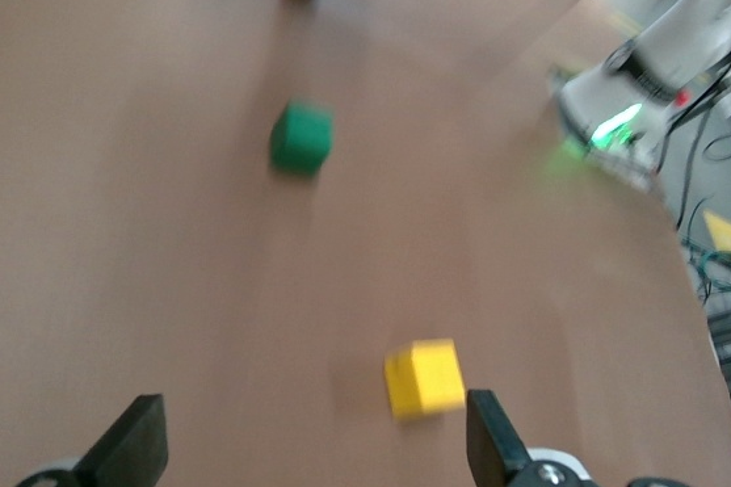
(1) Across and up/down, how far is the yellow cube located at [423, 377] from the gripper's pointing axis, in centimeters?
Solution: 7.3 cm right, then 10.9 cm down
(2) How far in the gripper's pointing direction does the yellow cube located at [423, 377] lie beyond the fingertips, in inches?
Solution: 10.6 in
